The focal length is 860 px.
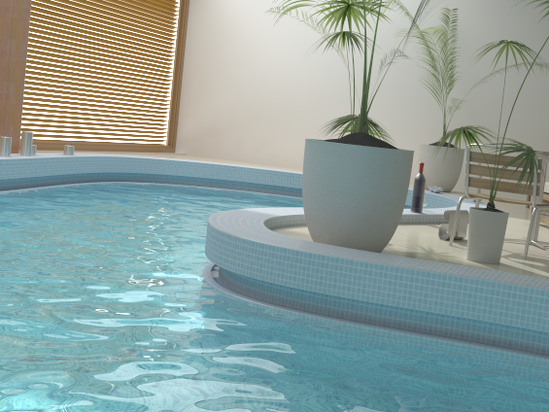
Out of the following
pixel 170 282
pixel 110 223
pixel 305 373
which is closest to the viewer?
pixel 305 373

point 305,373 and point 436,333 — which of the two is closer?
point 305,373

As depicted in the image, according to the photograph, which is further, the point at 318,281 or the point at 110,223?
the point at 110,223

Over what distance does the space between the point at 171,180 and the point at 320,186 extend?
22.8ft

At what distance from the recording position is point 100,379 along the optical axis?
314 cm

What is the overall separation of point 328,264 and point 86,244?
7.50 ft

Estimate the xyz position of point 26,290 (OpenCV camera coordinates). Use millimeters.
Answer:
(-1249, 425, 4465)

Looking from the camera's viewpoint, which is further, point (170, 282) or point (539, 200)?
point (539, 200)

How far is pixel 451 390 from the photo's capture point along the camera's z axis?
340cm

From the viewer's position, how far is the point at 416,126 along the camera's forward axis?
44.0 feet

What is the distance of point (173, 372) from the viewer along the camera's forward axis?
10.8 feet

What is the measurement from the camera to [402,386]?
339cm

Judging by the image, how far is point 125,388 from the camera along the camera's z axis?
307 centimetres

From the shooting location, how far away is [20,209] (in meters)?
7.57

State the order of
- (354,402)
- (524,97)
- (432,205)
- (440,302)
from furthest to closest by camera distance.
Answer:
1. (524,97)
2. (432,205)
3. (440,302)
4. (354,402)

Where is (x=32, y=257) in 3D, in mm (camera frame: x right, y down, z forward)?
(-1475, 311, 5395)

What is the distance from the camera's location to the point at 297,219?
6235 millimetres

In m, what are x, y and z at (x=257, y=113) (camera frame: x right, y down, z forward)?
(-0.29, -1.55, 14.45)

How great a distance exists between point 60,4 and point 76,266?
778 centimetres

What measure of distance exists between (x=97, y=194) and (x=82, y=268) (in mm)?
4331

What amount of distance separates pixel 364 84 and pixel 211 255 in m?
1.36

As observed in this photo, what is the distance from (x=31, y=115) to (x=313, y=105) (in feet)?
14.7

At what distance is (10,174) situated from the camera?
877 centimetres
